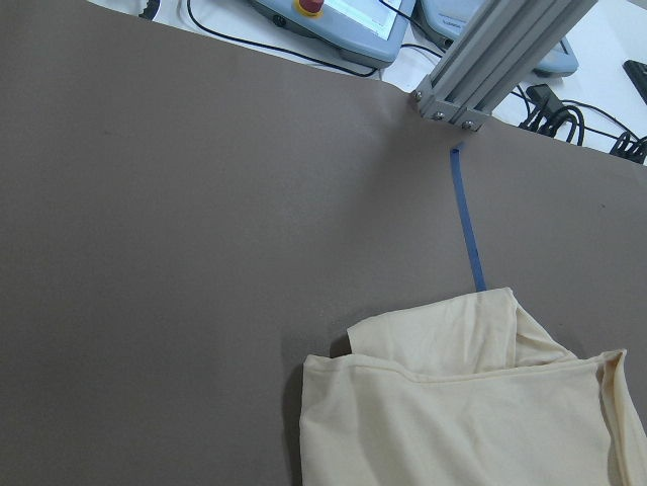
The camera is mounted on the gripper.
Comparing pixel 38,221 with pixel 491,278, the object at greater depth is pixel 491,278.
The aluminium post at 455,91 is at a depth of 407 millimetres.
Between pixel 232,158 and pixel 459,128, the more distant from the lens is pixel 459,128.
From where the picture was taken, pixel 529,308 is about 374 millimetres away.
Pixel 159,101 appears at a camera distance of 330 millimetres.
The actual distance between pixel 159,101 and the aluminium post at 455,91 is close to 244 millimetres.
